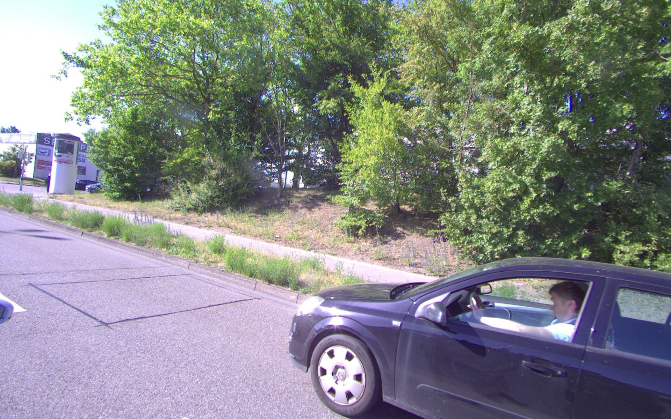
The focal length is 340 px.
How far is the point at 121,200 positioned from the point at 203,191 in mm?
6970

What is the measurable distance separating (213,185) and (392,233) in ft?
28.2

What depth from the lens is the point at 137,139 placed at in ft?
62.9

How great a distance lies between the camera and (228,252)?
8.70m

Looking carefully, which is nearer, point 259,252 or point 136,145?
point 259,252

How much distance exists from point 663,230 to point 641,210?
0.82 meters

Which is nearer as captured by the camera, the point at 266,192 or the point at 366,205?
the point at 366,205

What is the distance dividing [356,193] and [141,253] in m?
7.19

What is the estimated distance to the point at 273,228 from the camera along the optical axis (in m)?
13.4

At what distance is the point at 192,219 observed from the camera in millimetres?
15149

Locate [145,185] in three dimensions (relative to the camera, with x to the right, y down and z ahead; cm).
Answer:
(-1073, -180, 1935)

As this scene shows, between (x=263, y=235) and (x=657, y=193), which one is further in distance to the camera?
(x=263, y=235)

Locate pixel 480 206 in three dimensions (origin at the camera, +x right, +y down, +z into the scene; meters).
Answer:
(3.85, -0.32, 9.28)

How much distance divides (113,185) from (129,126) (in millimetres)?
3379

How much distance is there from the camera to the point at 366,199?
13097 mm

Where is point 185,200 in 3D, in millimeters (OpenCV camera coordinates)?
(-7178, -821, 16292)

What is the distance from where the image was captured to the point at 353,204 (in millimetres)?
12481

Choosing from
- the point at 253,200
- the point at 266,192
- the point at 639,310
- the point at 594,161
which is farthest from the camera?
the point at 266,192

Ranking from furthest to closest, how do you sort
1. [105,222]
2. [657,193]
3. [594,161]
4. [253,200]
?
[253,200]
[105,222]
[594,161]
[657,193]

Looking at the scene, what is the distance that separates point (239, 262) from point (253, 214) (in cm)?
841

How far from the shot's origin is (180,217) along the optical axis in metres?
15.8

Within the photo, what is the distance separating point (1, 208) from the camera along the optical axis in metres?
14.0

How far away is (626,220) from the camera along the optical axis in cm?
922
